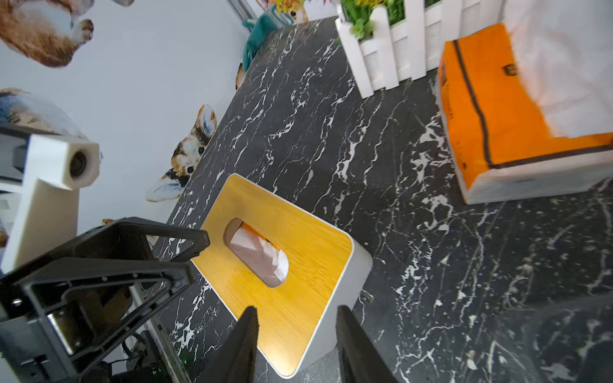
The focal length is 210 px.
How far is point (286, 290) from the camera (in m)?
0.21
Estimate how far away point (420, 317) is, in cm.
22.3
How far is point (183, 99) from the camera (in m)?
0.56
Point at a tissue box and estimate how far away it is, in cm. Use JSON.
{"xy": [511, 162], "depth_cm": 16.9}
